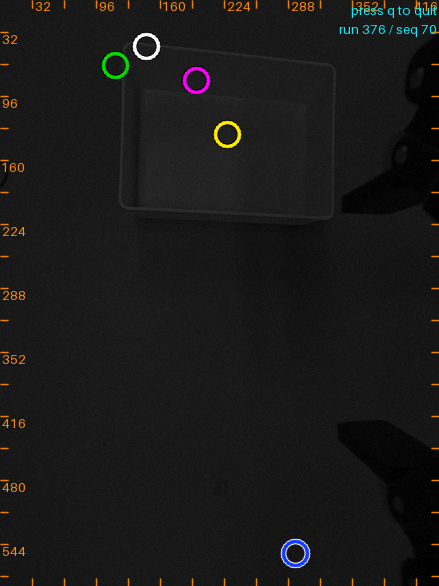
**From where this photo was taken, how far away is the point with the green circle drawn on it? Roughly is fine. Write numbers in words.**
fifty-nine centimetres

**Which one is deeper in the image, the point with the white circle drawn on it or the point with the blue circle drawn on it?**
the point with the blue circle drawn on it

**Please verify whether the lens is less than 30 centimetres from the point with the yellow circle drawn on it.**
no

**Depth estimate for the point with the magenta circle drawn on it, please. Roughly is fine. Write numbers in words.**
fifty-eight centimetres

